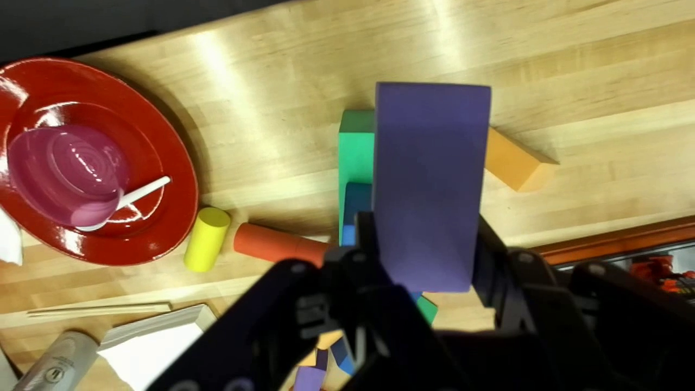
Query: Measure the purple block at (431, 158) for me, longest side.
A) 3.6 centimetres
B) 7.4 centimetres
C) 1.8 centimetres
Result: B)
Query: Measure the width of the purple block at (431, 158) from the image.
A) 3.7 centimetres
B) 5.6 centimetres
Result: A)
Query: Need depth of the purple block at (431, 158) from the camera.
A) 48.0 centimetres
B) 13.6 centimetres
C) 25.5 centimetres
D) 90.4 centimetres
Result: B)
